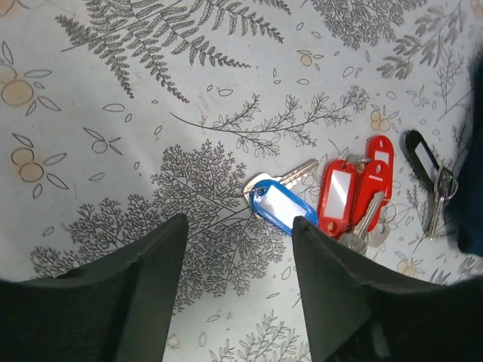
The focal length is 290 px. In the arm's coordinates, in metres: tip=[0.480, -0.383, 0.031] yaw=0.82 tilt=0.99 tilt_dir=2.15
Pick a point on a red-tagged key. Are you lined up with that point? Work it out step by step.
Red-tagged key: at (339, 185)
Where the gripper would land if lowered straight down: (226, 220)
Offset right in the picture ≈ 0.072 m
Offset up in the picture ≈ 0.021 m
Picture right, in the arm's axes = (cos(yaw), sin(yaw)) = (cos(0.82), sin(0.82)) = (0.682, 0.731)
Picture up, in the arm's axes = (-sin(yaw), cos(yaw)) = (-0.731, 0.682)
Move = offset right × picture right + offset up × picture up = 0.072 × (0.682, 0.731) + 0.021 × (-0.731, 0.682) = (0.034, 0.067) m
Target = tip + move = (0.480, -0.383) + (0.034, 0.067) = (0.514, -0.316) m
Distance to move = √(0.034² + 0.067²) = 0.075 m
Lined up (within 0.02 m)? 0.075 ≥ 0.02, so no
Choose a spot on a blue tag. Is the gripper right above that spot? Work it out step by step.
Blue tag: at (274, 201)
Where the gripper would land if lowered straight down: (226, 220)
Offset right in the picture ≈ 0.027 m
Offset up in the picture ≈ 0.010 m
Picture right, in the arm's axes = (cos(yaw), sin(yaw)) = (cos(0.82), sin(0.82)) = (0.682, 0.731)
Picture up, in the arm's axes = (-sin(yaw), cos(yaw)) = (-0.731, 0.682)
Move = offset right × picture right + offset up × picture up = 0.027 × (0.682, 0.731) + 0.010 × (-0.731, 0.682) = (0.011, 0.027) m
Target = tip + move = (0.480, -0.383) + (0.011, 0.027) = (0.491, -0.356) m
Distance to move = √(0.011² + 0.027²) = 0.029 m
Lined up (within 0.02 m)? 0.029 ≥ 0.02, so no
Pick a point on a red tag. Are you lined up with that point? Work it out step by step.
Red tag: at (381, 150)
Where the gripper would land if lowered straight down: (226, 220)
Offset right in the picture ≈ 0.106 m
Offset up in the picture ≈ 0.046 m
Picture right, in the arm's axes = (cos(yaw), sin(yaw)) = (cos(0.82), sin(0.82)) = (0.682, 0.731)
Picture up, in the arm's axes = (-sin(yaw), cos(yaw)) = (-0.731, 0.682)
Move = offset right × picture right + offset up × picture up = 0.106 × (0.682, 0.731) + 0.046 × (-0.731, 0.682) = (0.039, 0.109) m
Target = tip + move = (0.480, -0.383) + (0.039, 0.109) = (0.519, -0.274) m
Distance to move = √(0.039² + 0.109²) = 0.116 m
Lined up (within 0.02 m)? 0.116 ≥ 0.02, so no
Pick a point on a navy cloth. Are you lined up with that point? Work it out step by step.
Navy cloth: at (465, 207)
Where the gripper would land if lowered straight down: (226, 220)
Offset right in the picture ≈ 0.174 m
Offset up in the picture ≈ 0.007 m
Picture right, in the arm's axes = (cos(yaw), sin(yaw)) = (cos(0.82), sin(0.82)) = (0.682, 0.731)
Picture up, in the arm's axes = (-sin(yaw), cos(yaw)) = (-0.731, 0.682)
Move = offset right × picture right + offset up × picture up = 0.174 × (0.682, 0.731) + 0.007 × (-0.731, 0.682) = (0.114, 0.132) m
Target = tip + move = (0.480, -0.383) + (0.114, 0.132) = (0.594, -0.251) m
Distance to move = √(0.114² + 0.132²) = 0.174 m
Lined up (within 0.02 m)? 0.174 ≥ 0.02, so no
